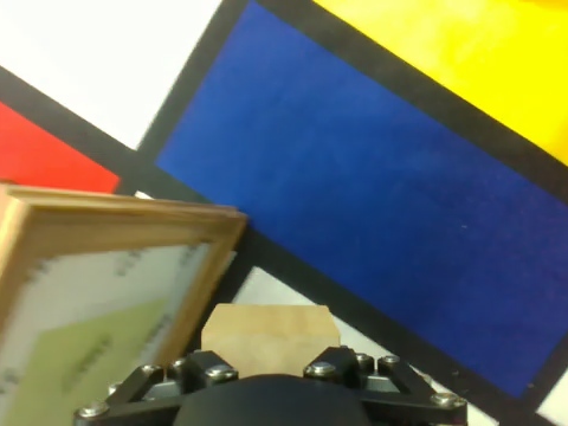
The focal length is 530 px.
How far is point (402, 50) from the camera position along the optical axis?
43.6cm

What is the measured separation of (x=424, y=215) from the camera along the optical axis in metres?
0.449

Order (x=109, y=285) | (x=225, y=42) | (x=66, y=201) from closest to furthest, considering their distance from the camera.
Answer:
(x=66, y=201) < (x=109, y=285) < (x=225, y=42)

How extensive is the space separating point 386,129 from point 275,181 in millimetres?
102

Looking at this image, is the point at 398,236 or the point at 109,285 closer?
the point at 109,285

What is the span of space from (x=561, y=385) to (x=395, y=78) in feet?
0.965

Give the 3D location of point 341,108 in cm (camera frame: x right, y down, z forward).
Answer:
(4.8, -8.7, 44.3)

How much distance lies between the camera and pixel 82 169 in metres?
0.459

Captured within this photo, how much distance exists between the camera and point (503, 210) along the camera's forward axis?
445 millimetres

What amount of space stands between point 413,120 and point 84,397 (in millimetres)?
322

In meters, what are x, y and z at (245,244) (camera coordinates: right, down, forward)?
(-0.033, 0.027, 0.459)

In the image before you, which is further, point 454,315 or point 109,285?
point 454,315

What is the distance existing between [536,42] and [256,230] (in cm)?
27.3

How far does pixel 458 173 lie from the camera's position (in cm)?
44.4

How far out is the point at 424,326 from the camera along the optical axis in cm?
45.9

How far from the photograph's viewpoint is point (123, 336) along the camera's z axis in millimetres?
367

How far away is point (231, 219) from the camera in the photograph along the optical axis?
42.0 centimetres

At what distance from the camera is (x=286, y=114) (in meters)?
0.445

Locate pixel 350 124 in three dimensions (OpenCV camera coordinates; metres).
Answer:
(0.056, -0.073, 0.444)

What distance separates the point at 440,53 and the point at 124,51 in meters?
0.260

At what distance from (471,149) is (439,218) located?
0.062m

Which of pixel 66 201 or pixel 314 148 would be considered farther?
pixel 314 148

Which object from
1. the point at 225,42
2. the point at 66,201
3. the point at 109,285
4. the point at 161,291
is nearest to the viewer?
the point at 66,201
